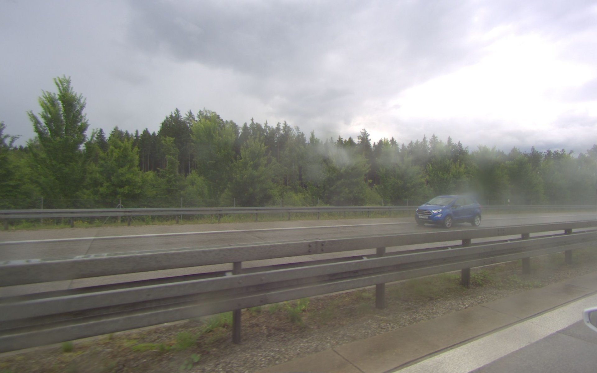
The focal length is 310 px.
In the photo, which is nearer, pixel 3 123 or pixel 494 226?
pixel 494 226

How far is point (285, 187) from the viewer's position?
21.3 meters

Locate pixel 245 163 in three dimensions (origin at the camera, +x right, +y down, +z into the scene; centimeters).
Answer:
(-353, -154, 1937)

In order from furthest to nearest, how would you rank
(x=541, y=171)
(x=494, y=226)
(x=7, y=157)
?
(x=541, y=171) → (x=7, y=157) → (x=494, y=226)

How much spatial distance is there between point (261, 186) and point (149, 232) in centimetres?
952

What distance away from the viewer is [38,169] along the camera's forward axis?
1476cm

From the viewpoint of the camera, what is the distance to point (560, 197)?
134ft

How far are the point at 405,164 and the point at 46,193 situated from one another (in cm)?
2480

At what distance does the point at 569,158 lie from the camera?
4304cm

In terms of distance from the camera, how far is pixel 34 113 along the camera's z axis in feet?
46.0

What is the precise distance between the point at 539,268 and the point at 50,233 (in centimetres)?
1385

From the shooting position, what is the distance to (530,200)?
37.5 m

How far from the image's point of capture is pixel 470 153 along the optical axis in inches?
1311

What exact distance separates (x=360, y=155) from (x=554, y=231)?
58.4ft

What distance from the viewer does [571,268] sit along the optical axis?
6266 mm

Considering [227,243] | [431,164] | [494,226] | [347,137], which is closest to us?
[227,243]

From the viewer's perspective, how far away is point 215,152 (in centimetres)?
1800

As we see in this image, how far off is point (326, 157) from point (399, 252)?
1902 cm

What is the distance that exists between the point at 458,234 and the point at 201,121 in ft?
52.4

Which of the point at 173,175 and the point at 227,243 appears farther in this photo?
the point at 173,175

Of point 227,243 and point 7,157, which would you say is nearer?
point 227,243

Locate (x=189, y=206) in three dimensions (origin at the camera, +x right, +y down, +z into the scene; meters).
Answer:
(-5.34, 0.84, 14.73)

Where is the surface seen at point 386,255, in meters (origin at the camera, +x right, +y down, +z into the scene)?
(1.08, 0.81, 3.86)
